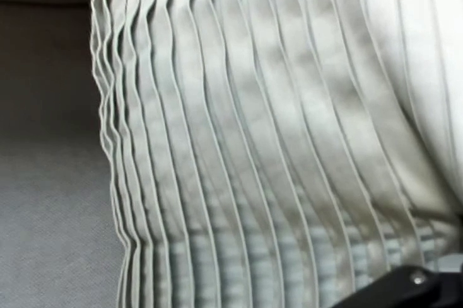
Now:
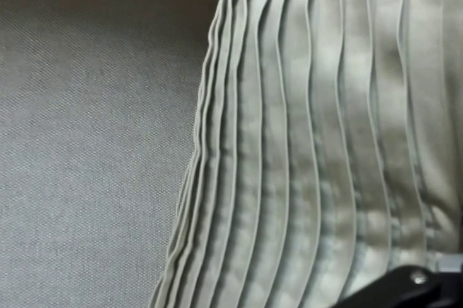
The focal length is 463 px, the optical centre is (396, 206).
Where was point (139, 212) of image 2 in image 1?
out of view
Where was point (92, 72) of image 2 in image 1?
out of view
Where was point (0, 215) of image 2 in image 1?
out of view
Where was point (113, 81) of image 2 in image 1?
out of view
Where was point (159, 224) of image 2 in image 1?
out of view
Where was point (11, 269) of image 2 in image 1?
out of view
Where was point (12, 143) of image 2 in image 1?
out of view
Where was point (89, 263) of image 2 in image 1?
out of view
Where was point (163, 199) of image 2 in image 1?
[43, 295]
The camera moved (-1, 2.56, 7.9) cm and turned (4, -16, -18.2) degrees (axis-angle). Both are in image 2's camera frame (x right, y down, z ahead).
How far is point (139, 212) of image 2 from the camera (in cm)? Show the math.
Match in image 1: out of view, so can't triangulate
Depth by eye ≈ 29.2 cm
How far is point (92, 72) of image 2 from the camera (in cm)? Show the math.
Match in image 1: out of view, so can't triangulate
Depth by eye ≈ 28.9 cm
